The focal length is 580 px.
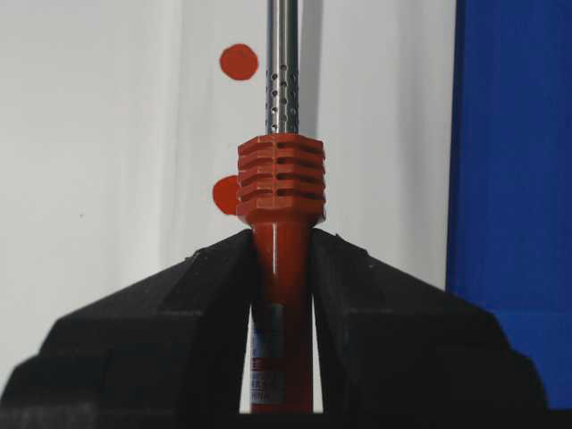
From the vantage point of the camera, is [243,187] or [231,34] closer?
[243,187]

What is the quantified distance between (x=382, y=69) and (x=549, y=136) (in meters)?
0.103

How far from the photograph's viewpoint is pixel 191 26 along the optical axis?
10.67 inches

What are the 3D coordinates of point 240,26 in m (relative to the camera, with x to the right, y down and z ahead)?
(-0.020, -0.093, 0.274)

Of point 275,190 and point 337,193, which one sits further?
point 337,193

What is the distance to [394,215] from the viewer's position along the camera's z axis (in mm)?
302

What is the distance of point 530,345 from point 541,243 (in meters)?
0.056

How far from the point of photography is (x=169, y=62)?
11.11 inches

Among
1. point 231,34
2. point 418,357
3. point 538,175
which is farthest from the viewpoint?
point 538,175

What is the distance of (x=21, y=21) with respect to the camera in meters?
0.273

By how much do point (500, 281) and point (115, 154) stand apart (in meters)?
0.213

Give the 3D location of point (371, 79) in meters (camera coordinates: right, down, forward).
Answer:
(0.046, -0.074, 0.300)

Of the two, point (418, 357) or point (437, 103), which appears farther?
point (437, 103)

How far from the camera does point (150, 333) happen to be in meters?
0.078

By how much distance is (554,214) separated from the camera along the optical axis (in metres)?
0.322

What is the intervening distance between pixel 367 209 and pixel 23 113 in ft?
0.570

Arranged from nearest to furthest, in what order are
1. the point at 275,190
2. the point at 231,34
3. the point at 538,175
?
the point at 275,190 < the point at 231,34 < the point at 538,175

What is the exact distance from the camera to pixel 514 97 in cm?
31.9

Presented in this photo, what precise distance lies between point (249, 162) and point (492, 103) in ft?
0.687

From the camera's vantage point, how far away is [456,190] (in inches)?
12.37

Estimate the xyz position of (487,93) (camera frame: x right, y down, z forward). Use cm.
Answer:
(11.2, -7.1, 31.6)

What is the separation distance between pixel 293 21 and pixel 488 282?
21.1 centimetres

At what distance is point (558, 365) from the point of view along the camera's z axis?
32.2 cm
